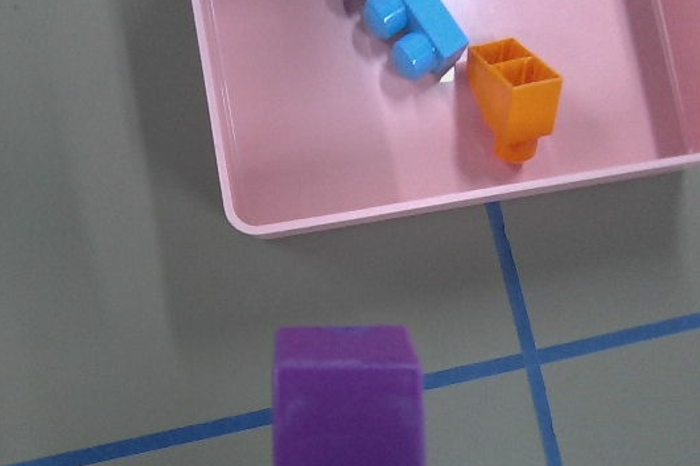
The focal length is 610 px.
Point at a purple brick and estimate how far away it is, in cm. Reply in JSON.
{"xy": [349, 415], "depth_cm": 12.9}
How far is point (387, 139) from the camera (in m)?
0.399
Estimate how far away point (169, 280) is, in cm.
38.2
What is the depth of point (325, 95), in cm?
39.9
